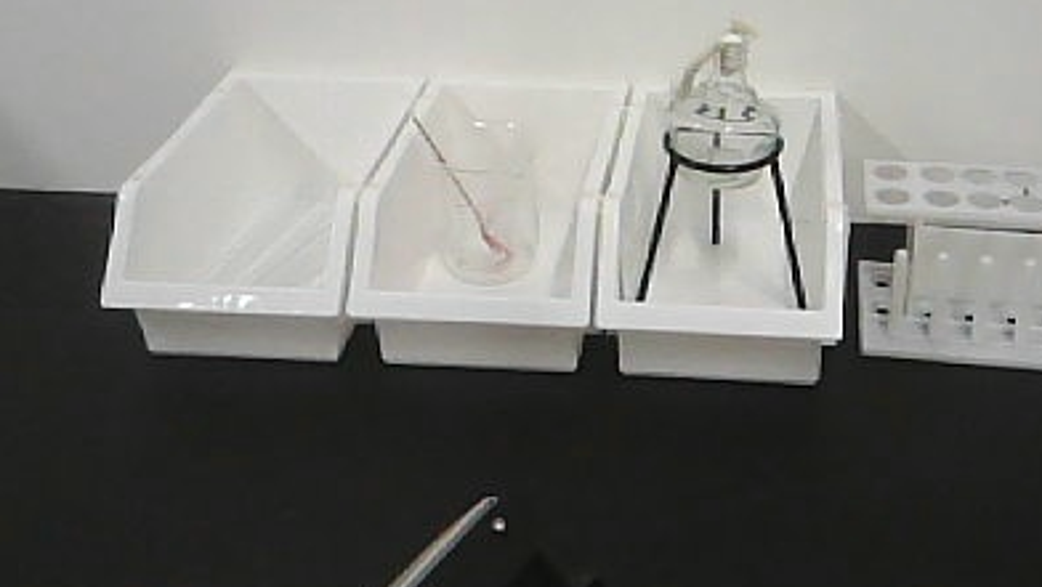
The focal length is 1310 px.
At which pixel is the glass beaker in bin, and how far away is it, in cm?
(490, 168), 101.5 cm
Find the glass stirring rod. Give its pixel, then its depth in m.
(493, 240), 0.966 m
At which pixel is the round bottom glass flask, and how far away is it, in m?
(724, 134), 0.904 m
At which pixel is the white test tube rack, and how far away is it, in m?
(1000, 264), 0.900 m
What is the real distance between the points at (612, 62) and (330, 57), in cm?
21.8
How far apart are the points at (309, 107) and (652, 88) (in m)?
0.268
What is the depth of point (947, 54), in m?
0.961
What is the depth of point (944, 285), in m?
0.900
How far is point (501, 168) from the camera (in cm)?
101.4
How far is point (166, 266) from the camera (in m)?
0.887
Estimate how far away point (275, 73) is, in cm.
101.6
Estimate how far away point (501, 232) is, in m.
0.968
